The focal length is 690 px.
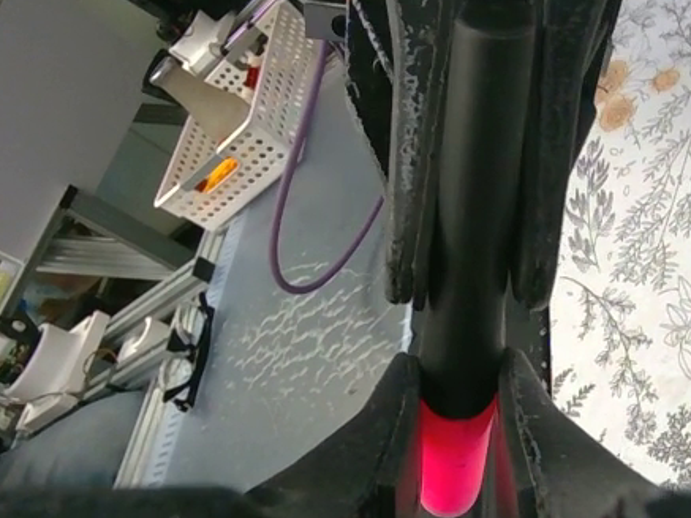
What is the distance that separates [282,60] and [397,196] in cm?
84.2

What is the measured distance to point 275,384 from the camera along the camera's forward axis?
63.4cm

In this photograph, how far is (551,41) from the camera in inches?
4.42

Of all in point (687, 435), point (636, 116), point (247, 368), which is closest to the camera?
point (687, 435)

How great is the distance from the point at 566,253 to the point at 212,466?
39.2 cm

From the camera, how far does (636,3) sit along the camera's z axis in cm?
50.0

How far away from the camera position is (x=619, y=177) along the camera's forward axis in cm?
42.3

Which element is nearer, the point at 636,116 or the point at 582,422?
the point at 582,422

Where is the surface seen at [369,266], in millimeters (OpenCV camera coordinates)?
(23, 6, 611)

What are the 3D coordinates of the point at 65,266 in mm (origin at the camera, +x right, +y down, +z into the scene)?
(-961, 27, 2594)

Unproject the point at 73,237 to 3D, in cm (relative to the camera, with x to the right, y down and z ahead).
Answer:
(-91.4, -7.1, 253.8)

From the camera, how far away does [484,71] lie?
98mm

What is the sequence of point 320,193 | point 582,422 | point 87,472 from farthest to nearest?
point 87,472, point 320,193, point 582,422

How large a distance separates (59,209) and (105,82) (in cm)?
50.1

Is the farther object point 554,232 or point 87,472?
point 87,472

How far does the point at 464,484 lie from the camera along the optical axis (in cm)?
14.0

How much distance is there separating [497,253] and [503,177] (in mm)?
14

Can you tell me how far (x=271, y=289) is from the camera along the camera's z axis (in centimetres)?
74.6

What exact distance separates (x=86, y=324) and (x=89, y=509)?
1108 millimetres

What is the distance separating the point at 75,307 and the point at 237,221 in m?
2.646

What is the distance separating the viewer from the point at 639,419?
32.6 centimetres

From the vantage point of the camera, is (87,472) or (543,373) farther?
(87,472)

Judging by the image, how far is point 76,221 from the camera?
2494mm
